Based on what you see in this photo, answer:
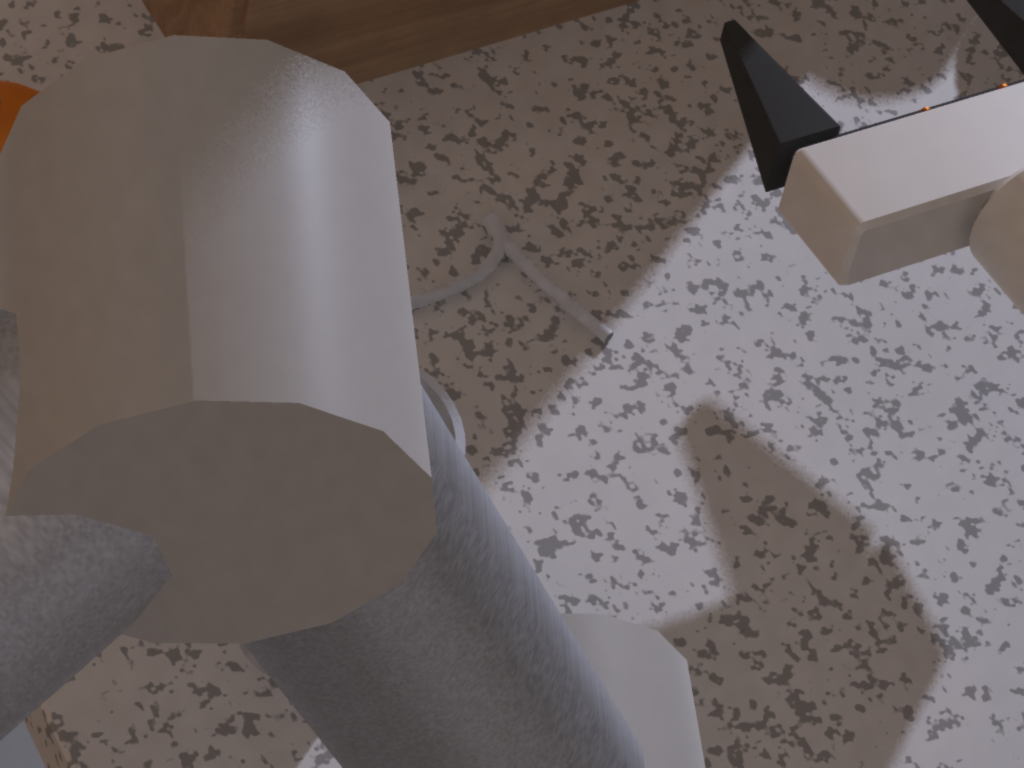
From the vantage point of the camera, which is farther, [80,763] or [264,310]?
[80,763]

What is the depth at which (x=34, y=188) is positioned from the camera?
0.621 meters

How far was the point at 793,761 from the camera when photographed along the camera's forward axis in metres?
0.997

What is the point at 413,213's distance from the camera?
1114 mm

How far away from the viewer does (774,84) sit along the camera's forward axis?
104.2cm

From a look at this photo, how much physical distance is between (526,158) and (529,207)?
0.025m

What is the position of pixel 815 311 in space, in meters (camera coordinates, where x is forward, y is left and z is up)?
(1.121, -0.114, 0.027)

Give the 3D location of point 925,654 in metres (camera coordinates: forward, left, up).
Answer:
(1.034, -0.144, -0.094)

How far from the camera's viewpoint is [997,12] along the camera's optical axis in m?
1.096

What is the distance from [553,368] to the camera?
1081mm

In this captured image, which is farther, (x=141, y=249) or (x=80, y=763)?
(x=80, y=763)

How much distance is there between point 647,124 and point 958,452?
183 millimetres

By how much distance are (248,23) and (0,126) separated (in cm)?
11.3

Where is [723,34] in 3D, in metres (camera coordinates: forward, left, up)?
(1.069, -0.076, 0.125)

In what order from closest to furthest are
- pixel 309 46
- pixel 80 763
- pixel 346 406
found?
pixel 346 406 < pixel 80 763 < pixel 309 46

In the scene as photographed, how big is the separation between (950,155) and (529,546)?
197 millimetres

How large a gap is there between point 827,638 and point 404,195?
23.5 cm

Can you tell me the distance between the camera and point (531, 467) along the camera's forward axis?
105.2 cm

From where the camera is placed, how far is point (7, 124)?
101.6cm

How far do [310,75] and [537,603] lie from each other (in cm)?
15.9

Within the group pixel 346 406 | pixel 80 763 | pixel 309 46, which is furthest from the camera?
pixel 309 46

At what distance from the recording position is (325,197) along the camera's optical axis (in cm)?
61.3

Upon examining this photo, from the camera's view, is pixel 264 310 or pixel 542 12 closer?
pixel 264 310
